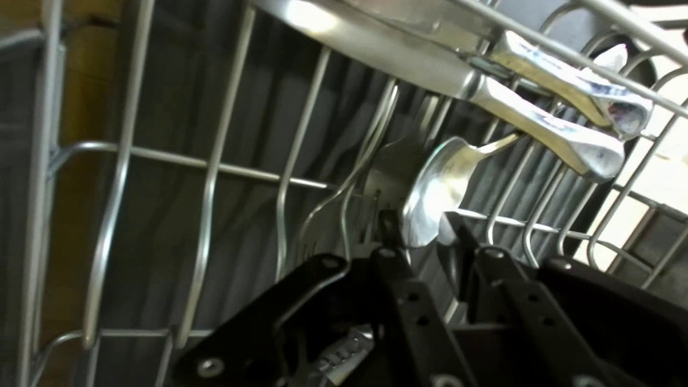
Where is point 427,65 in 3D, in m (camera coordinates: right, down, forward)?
(0.031, -0.051, 0.155)

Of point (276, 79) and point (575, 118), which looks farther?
point (575, 118)

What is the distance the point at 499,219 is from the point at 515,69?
0.290ft

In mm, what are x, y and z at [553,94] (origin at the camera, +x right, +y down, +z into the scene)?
(99, -48, 190)

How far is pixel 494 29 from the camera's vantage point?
15.8cm

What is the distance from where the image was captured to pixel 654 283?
24.2 cm

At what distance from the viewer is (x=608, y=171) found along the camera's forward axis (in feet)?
0.717

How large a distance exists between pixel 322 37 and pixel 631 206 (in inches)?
9.20

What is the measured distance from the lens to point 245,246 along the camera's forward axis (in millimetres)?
197

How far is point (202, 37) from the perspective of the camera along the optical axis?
156 millimetres

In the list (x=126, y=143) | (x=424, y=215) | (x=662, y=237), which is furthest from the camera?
(x=662, y=237)

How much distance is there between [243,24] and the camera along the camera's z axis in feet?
0.445

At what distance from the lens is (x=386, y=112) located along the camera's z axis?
16.9cm

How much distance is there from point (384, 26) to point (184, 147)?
0.097 m

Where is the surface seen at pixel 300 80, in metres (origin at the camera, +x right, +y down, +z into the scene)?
(-0.021, -0.051, 0.176)

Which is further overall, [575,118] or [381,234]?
[575,118]

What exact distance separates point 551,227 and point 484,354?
7.26 inches

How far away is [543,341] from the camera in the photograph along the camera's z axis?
0.081 m

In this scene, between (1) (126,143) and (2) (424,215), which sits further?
(2) (424,215)

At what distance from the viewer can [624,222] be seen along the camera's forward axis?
0.259 m

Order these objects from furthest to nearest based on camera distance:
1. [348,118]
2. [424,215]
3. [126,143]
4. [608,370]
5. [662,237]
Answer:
[662,237] → [348,118] → [424,215] → [126,143] → [608,370]

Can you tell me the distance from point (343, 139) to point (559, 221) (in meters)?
0.149

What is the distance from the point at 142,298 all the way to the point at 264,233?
0.211 ft
